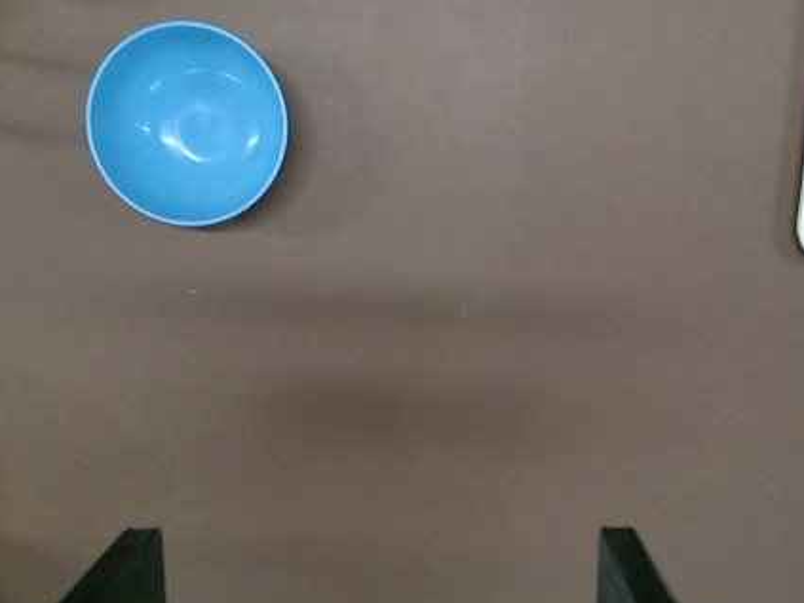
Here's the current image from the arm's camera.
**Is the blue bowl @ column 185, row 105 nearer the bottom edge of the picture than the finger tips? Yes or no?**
no

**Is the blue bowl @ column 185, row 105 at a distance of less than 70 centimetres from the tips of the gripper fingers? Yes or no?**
yes

